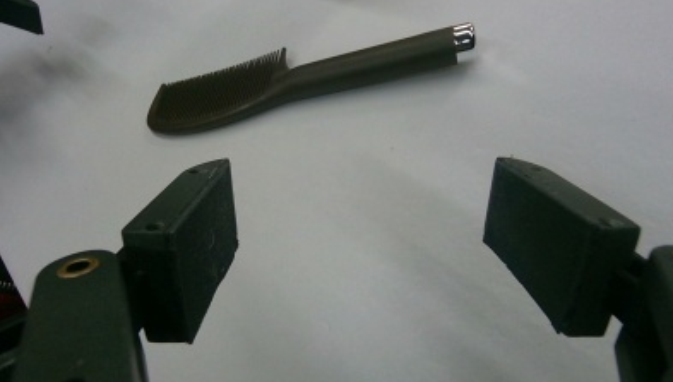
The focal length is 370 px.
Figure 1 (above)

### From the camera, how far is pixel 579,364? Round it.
Maybe 0.12 m.

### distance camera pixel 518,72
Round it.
It's about 0.18 m away.

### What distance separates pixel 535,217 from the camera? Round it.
Roughly 0.08 m.

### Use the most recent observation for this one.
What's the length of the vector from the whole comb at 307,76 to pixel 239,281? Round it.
Around 0.12 m.

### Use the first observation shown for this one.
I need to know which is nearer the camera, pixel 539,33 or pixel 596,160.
Pixel 596,160 is closer.

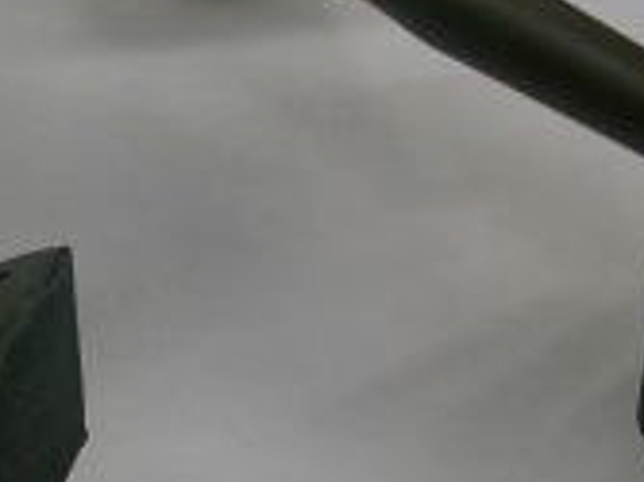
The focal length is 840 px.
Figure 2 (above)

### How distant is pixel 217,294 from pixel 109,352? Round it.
approx 0.03 m

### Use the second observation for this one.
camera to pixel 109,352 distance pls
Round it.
Roughly 0.18 m from the viewpoint.

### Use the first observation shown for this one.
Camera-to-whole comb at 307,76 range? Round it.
Maybe 0.21 m.

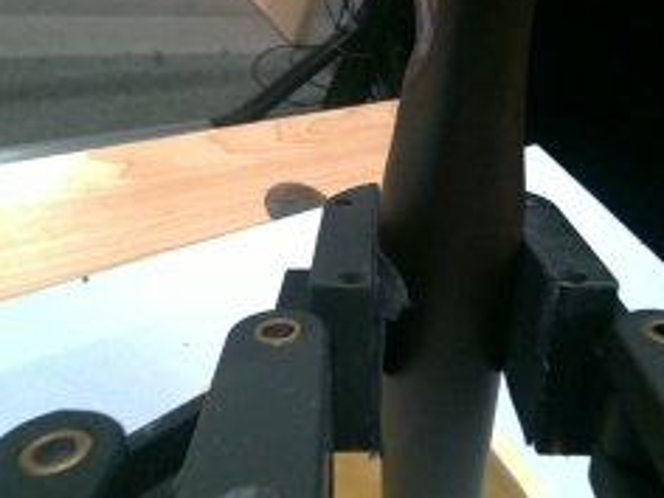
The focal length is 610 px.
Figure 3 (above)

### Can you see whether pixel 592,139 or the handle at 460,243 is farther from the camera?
Pixel 592,139 lies farther out.

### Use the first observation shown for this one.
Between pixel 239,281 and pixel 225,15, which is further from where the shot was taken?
I'd go with pixel 225,15.

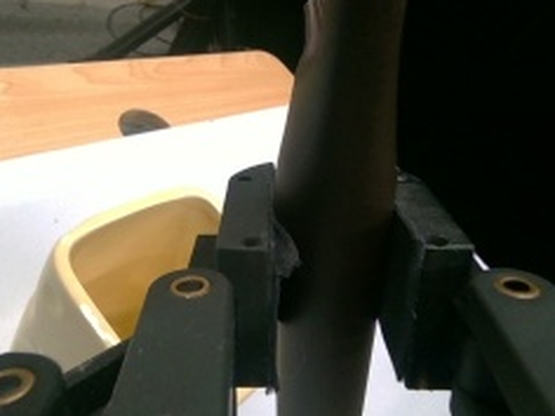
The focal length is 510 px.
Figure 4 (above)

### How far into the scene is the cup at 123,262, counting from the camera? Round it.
Maybe 0.22 m.

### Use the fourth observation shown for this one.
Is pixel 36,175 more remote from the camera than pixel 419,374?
Yes

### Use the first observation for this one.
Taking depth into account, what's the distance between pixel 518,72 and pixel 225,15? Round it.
The distance is about 0.22 m.

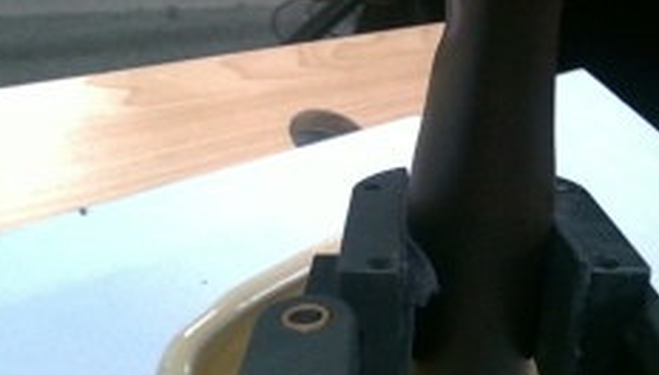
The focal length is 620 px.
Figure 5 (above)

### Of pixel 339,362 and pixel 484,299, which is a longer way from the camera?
Pixel 484,299 is farther.

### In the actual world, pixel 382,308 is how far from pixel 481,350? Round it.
Somewhere around 0.02 m.

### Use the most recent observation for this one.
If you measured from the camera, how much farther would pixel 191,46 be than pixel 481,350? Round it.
Approximately 1.48 m.

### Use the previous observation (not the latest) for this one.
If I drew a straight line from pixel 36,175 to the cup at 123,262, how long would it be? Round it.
They're about 0.14 m apart.

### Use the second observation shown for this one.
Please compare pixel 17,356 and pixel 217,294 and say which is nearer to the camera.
I'd say pixel 17,356.

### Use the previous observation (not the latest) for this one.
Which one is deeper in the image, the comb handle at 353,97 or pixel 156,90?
Pixel 156,90, by depth.

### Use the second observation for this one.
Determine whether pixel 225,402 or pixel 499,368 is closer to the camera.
Going with pixel 225,402.

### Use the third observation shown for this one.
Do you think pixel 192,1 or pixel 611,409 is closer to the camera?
The closer one is pixel 611,409.

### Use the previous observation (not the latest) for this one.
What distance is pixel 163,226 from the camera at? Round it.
Close to 0.23 m.

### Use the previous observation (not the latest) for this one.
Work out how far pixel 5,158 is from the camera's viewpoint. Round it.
0.34 m from the camera.

